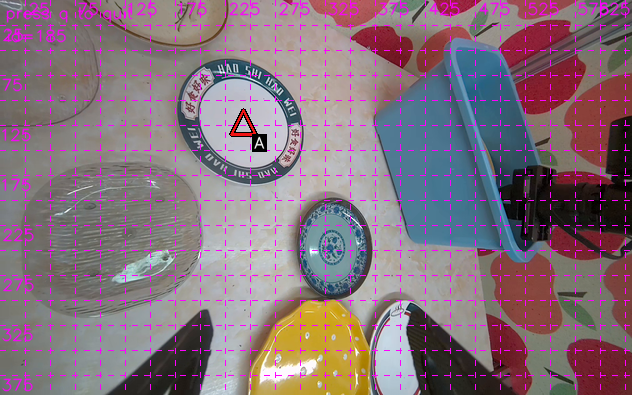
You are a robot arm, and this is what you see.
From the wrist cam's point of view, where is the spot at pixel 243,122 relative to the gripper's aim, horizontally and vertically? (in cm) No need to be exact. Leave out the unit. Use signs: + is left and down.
+10, -3
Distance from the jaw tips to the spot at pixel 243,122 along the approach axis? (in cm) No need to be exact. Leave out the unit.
29
